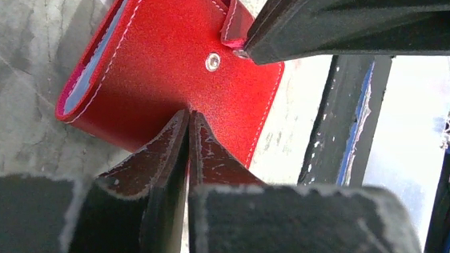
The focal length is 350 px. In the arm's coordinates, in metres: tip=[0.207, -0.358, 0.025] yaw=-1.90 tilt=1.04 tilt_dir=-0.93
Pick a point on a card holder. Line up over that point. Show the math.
Card holder: at (165, 63)
Spot straight below the gripper: (167, 113)
Error right in the picture ≈ -0.013 m
Error up in the picture ≈ 0.024 m
Picture right, in the arm's axes = (cos(yaw), sin(yaw)) = (cos(-1.90), sin(-1.90)) = (-0.323, -0.946)
Picture up, in the arm's axes = (-sin(yaw), cos(yaw)) = (0.946, -0.323)
Move = error right · picture right + error up · picture up = -0.013 · (-0.323, -0.946) + 0.024 · (0.946, -0.323) = (0.027, 0.005) m
New position = tip + move = (0.207, -0.358) + (0.027, 0.005) = (0.234, -0.353) m
Distance to move = √(0.027² + 0.005²) = 0.027 m
Lined up already (within 0.02 m)? 0.027 ≥ 0.02, so no
